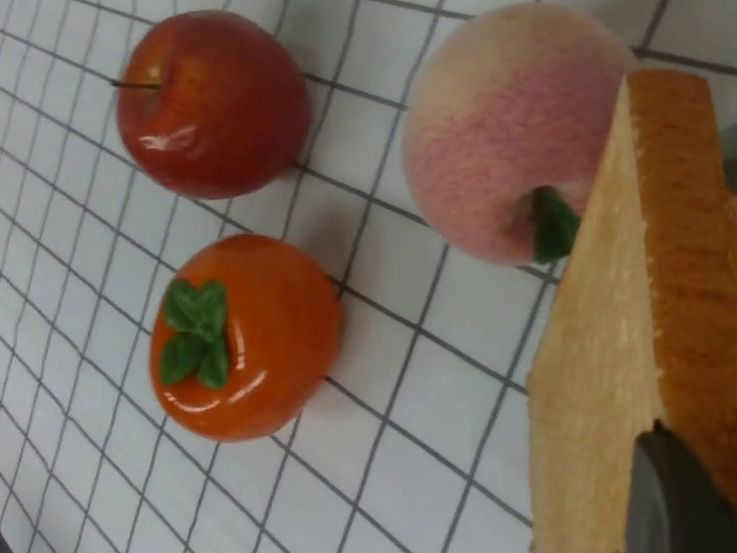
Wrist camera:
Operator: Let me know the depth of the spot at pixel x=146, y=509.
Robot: 46.2 cm
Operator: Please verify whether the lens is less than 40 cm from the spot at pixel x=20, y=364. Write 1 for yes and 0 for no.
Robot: 0
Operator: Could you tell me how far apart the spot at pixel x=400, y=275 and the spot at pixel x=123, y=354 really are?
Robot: 23.3 cm
